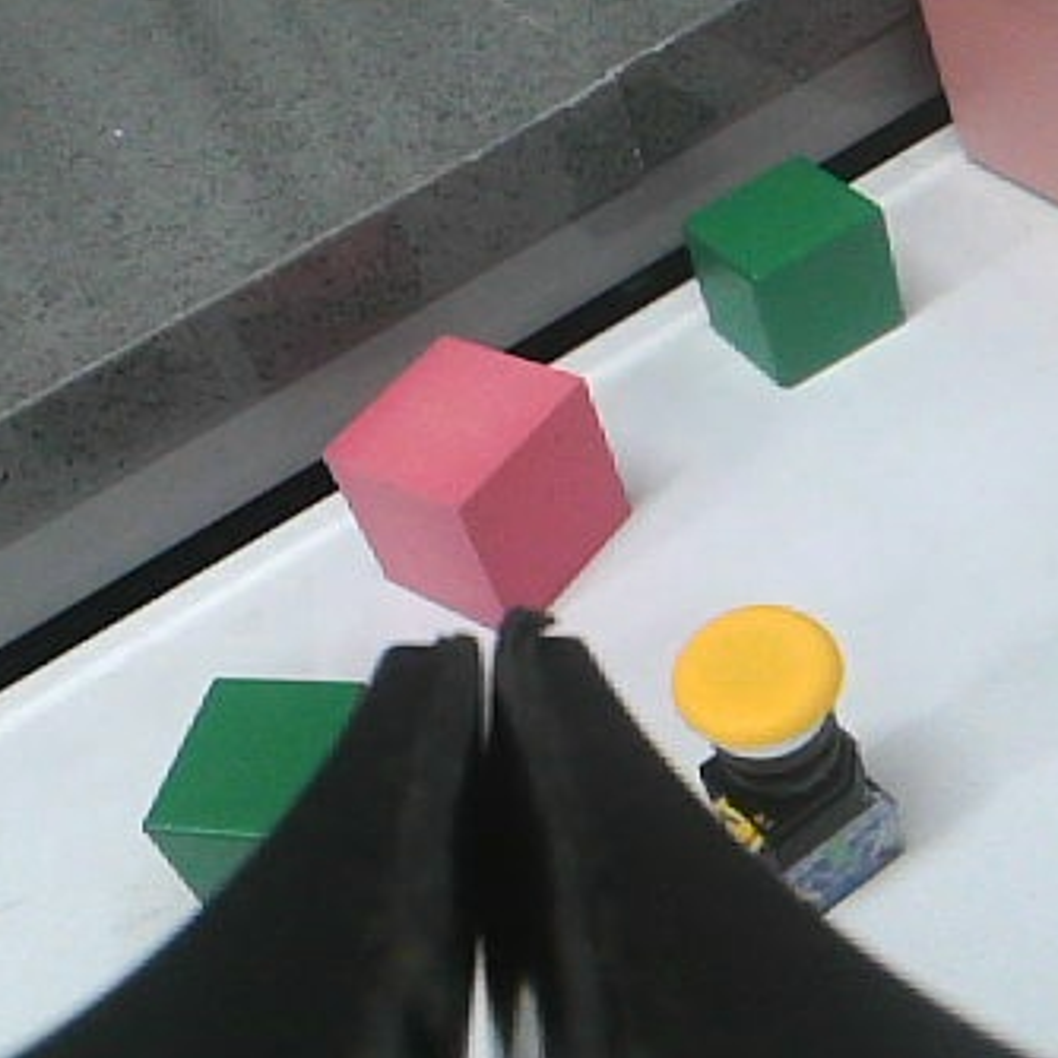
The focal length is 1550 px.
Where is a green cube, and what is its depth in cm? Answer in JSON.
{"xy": [790, 254], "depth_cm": 49.3}
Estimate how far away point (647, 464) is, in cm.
51.9
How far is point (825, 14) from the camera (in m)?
0.545
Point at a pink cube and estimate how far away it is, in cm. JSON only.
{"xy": [483, 486], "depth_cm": 44.8}
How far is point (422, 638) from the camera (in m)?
0.490
